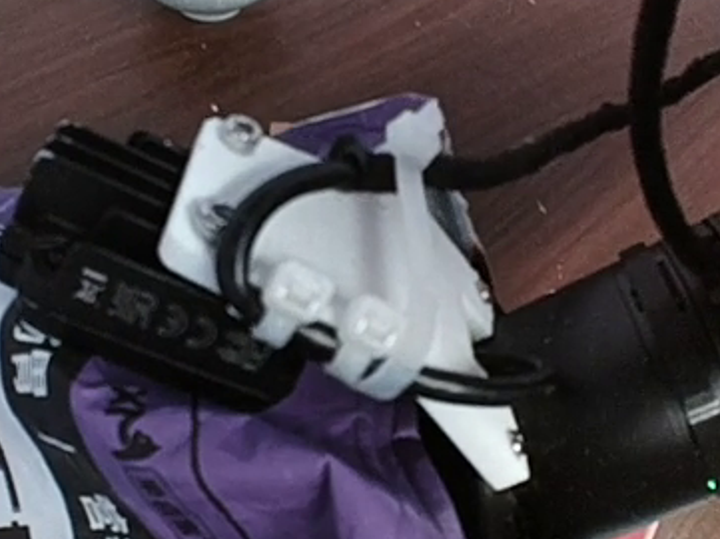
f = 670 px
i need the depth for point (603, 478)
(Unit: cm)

Roughly 11.6 cm from the viewpoint.

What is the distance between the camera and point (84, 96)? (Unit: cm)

Close to 38.4 cm.

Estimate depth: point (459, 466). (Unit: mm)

Somewhere near 113 mm.

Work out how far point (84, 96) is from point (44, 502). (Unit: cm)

Estimated: 34.8 cm.

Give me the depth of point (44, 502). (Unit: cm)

9.0 cm from the camera.

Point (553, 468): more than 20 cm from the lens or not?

No

